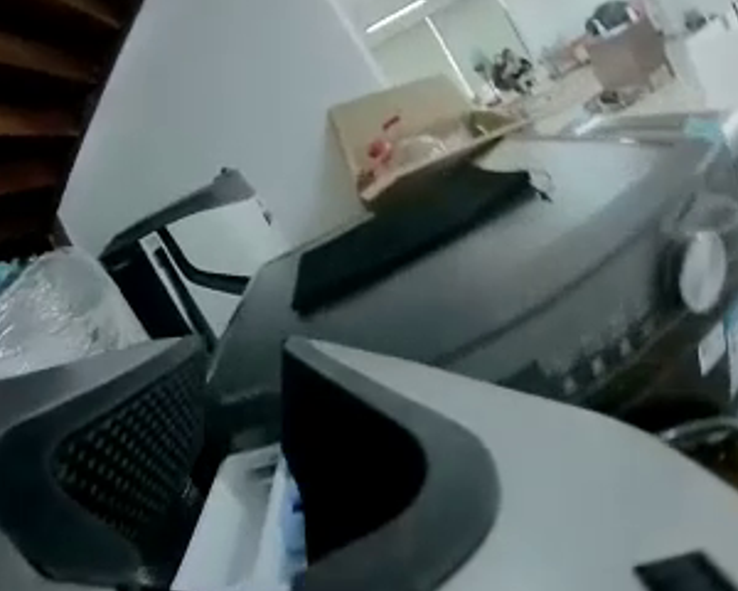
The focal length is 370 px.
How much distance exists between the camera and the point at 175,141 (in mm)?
1393

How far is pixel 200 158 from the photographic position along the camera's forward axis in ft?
4.759

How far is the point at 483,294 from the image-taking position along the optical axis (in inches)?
13.48

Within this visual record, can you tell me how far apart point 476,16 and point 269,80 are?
5.222m

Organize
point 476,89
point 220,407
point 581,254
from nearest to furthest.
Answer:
point 581,254 < point 220,407 < point 476,89

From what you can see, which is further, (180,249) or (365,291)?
(180,249)

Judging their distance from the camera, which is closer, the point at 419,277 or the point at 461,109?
the point at 419,277

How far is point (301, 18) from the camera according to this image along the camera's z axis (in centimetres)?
129.6

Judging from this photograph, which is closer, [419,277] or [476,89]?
[419,277]

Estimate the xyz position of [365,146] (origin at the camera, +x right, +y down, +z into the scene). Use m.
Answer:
(0.005, -0.583, 1.431)

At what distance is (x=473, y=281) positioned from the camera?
0.366 meters

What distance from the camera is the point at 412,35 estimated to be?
4.981m

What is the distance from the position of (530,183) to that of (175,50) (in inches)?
61.02

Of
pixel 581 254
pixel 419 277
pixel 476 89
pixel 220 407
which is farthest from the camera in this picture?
pixel 476 89

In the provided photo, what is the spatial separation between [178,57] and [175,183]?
58.8 centimetres

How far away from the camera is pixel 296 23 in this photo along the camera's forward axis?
1300 mm

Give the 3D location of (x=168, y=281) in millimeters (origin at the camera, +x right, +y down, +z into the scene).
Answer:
(-625, -14, 1089)

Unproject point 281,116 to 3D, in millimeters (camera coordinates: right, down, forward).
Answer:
(-353, -761, 1454)

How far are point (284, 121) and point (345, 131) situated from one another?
28.4 cm

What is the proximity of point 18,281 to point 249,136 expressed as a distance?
122.3 centimetres

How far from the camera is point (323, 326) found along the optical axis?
427mm

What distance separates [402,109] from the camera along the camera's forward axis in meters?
1.459

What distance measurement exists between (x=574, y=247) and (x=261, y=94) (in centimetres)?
147.9
